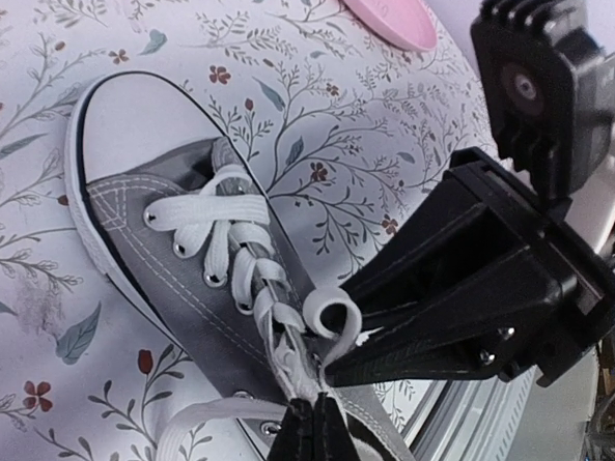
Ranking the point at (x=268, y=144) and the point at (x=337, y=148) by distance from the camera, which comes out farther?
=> Of the point at (x=268, y=144) and the point at (x=337, y=148), the one with the larger depth is the point at (x=337, y=148).
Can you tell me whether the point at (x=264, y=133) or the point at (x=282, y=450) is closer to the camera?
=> Of the point at (x=264, y=133) and the point at (x=282, y=450), the one in front from the camera's view is the point at (x=282, y=450).
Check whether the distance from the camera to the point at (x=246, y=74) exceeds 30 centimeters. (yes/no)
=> No
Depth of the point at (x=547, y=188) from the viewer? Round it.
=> Measured from the camera, the point at (x=547, y=188) is 9 centimeters away.
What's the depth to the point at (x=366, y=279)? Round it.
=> The camera's distance to the point at (x=366, y=279) comes out to 12 centimeters.
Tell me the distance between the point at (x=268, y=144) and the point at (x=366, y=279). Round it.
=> The 3D distance between the point at (x=268, y=144) and the point at (x=366, y=279) comes to 13 centimeters.
